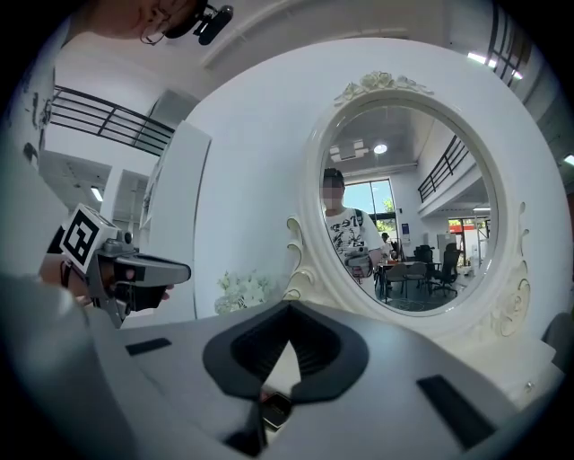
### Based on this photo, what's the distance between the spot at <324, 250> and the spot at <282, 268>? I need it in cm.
Approximately 16.2 centimetres.

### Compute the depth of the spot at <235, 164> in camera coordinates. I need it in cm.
Approximately 57.4 centimetres.

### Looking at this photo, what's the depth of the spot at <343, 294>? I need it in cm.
Approximately 24.6 centimetres.

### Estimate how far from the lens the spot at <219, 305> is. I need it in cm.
Approximately 25.7 centimetres.

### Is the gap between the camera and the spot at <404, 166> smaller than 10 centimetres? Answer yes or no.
No.

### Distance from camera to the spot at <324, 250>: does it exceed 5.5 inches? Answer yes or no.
Yes.

